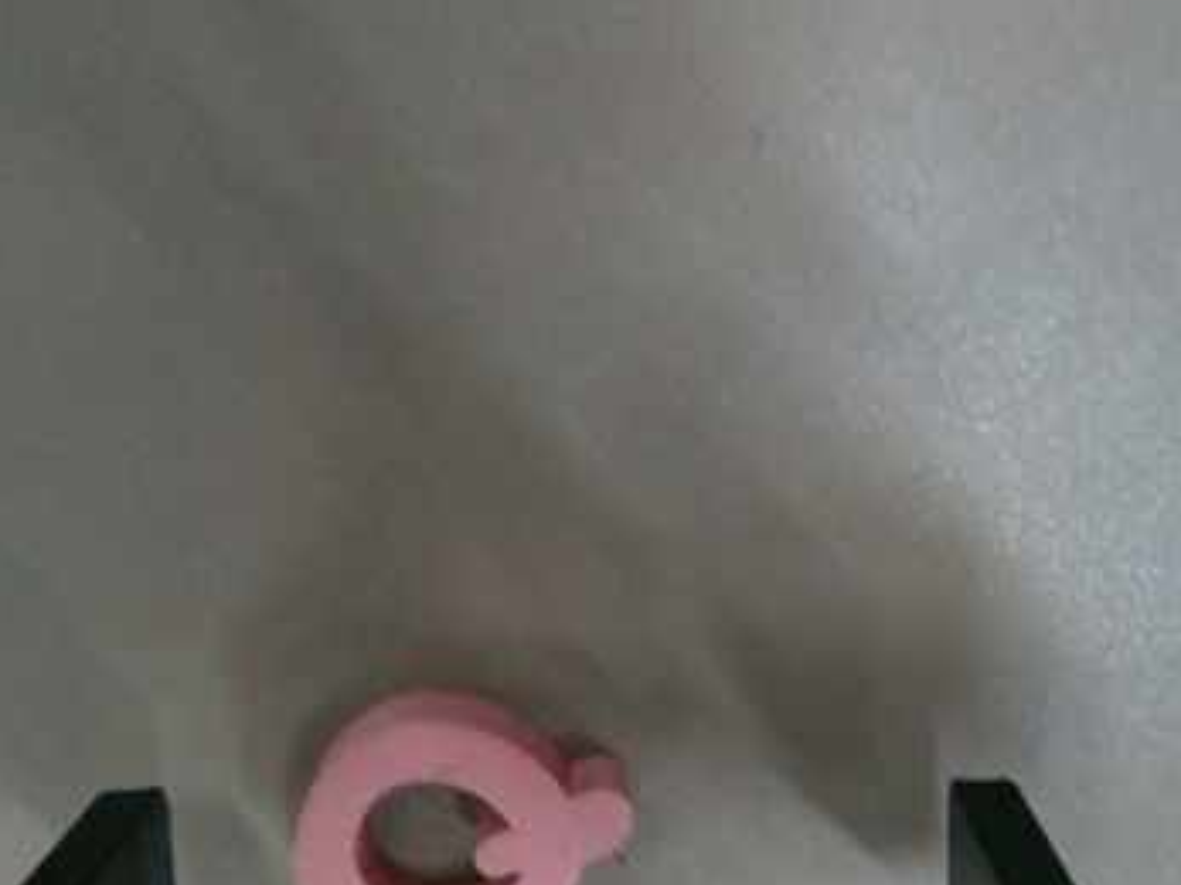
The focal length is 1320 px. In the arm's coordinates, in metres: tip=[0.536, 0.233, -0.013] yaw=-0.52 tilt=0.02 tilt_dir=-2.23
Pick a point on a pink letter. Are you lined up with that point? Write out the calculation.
Pink letter: pixel (559, 815)
Going straight down, the gripper lands at: (561, 808)
Error right in the picture: about 0.001 m
Error up in the picture: about 0.008 m
Picture right, in the arm's axes = (cos(yaw), sin(yaw)) = (cos(-0.52), sin(-0.52)) = (0.868, -0.497)
Picture up, in the arm's axes = (-sin(yaw), cos(yaw)) = (0.497, 0.868)
Move = error right * picture right + error up * picture up = 0.001 * (0.868, -0.497) + 0.008 * (0.497, 0.868) = (0.005, 0.006) m
New position = tip + move = (0.536, 0.233) + (0.005, 0.006) = (0.541, 0.239) m
Distance to move = sqrt(0.005^2 + 0.006^2) = 0.008 m
Lined up (within 0.02 m)? 0.008 < 0.02, so yes
